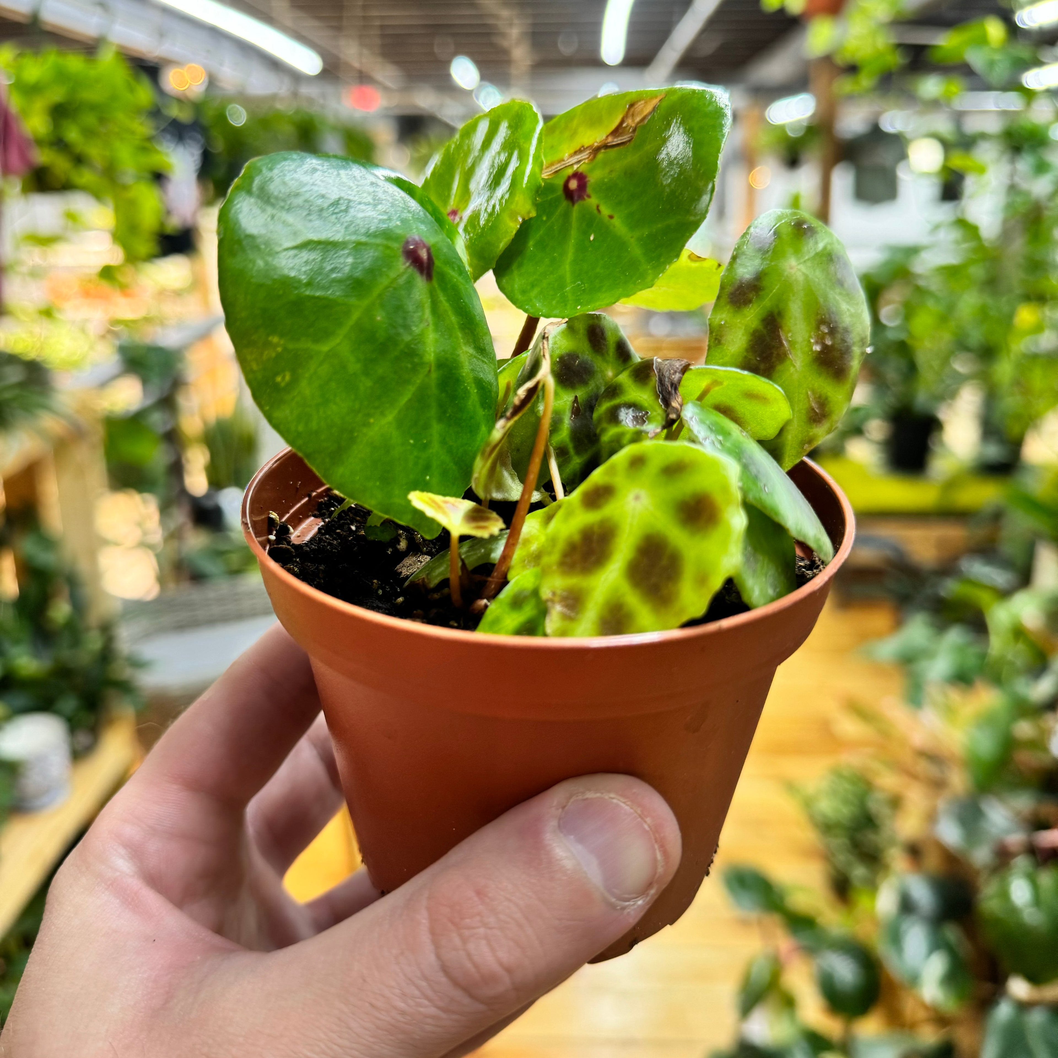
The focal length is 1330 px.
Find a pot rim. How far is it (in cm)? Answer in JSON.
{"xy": [555, 641], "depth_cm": 20.4}
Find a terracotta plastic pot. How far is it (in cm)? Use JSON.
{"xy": [530, 704], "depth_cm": 21.4}
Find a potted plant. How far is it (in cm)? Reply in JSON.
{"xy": [536, 463], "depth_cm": 21.6}
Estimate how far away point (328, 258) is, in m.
0.208
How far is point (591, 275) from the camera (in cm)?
23.4
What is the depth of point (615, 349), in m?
0.261
